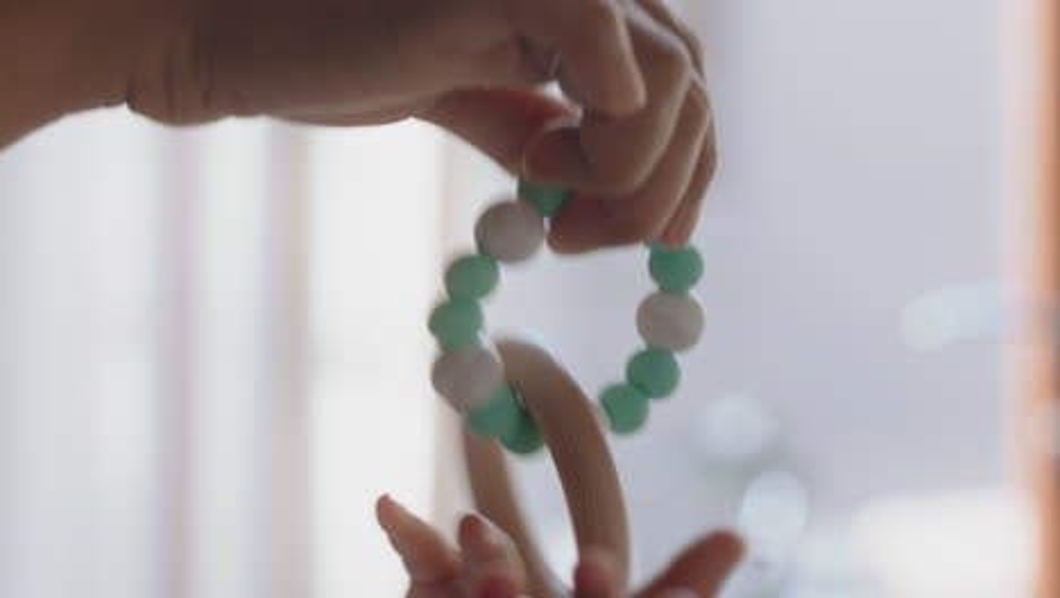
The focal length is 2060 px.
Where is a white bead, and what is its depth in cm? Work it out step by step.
Location: (467, 377)
Opposite edges: (433, 383), (503, 365)
Apparent span = √((503 - 433)² + (383 - 365)²) = 72 px
Actual span ≈ 1.5 cm
Depth = focal length × actual span / apparent span = 2060 × 1.5 / 72 = 42.9 cm
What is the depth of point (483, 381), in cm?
43.2
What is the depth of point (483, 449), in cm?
47.2
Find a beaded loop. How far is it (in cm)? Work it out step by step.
Location: (483, 363)
Opposite edges: (429, 327), (703, 327)
Apparent span = 703 - 429 = 274 px
Actual span ≈ 5.9 cm
Depth = focal length × actual span / apparent span = 2060 × 5.9 / 274 = 44.4 cm
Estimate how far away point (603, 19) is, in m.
0.392
